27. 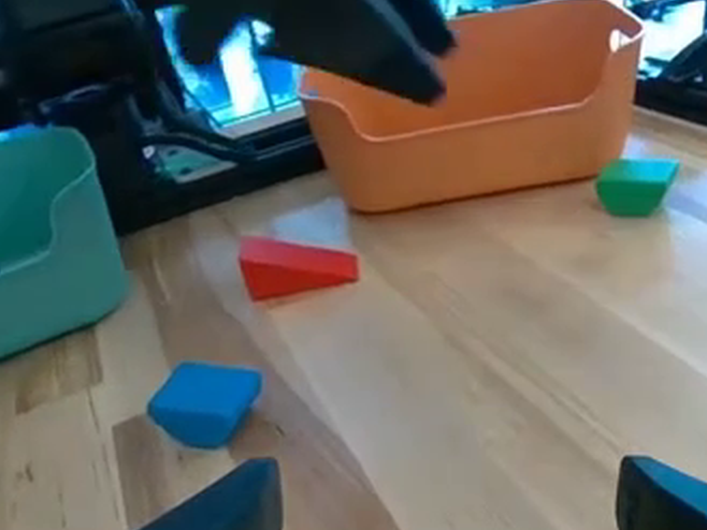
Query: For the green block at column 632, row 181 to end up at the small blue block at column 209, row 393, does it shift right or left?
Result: Left
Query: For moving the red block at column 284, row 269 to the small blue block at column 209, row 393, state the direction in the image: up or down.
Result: Down
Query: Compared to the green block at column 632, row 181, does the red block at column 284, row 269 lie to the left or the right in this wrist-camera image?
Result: Left
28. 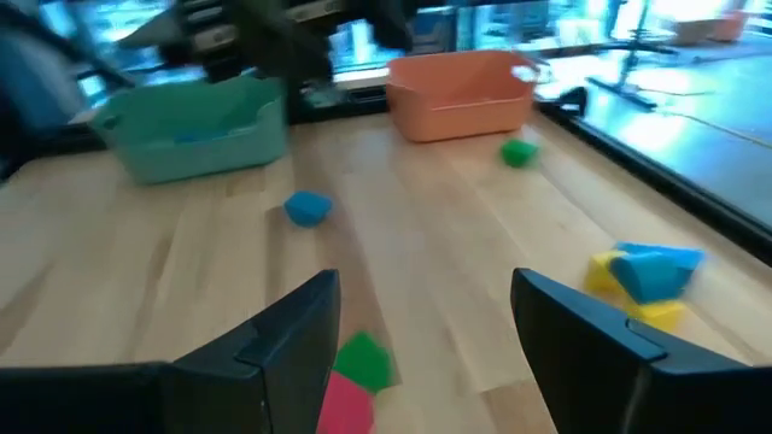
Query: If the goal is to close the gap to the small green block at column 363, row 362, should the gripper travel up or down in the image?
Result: Down
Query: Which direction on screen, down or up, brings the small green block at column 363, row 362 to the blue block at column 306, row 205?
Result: Up
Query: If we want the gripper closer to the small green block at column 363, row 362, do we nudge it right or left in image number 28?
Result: Left
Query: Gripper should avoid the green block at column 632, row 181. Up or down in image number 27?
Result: Down
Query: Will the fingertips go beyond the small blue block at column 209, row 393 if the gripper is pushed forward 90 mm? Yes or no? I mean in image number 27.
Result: No
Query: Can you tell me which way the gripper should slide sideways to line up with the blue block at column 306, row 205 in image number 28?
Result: Left
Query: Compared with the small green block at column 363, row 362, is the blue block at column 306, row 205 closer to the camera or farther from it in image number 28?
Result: Farther
